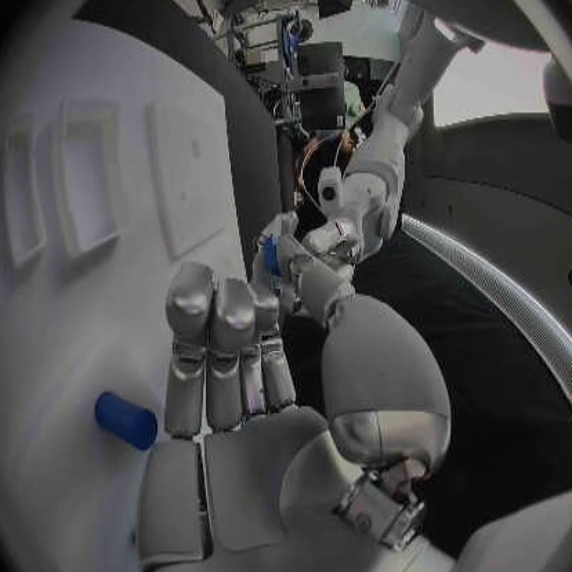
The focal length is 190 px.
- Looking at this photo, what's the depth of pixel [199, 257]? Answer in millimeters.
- 189 mm
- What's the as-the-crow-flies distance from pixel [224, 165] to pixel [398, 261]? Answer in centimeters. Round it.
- 222 cm
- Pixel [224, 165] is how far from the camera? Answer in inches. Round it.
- 9 in
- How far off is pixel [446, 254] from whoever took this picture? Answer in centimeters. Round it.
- 173 cm
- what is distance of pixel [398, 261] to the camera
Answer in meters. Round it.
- 1.95 m
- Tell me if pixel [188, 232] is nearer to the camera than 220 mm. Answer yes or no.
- yes
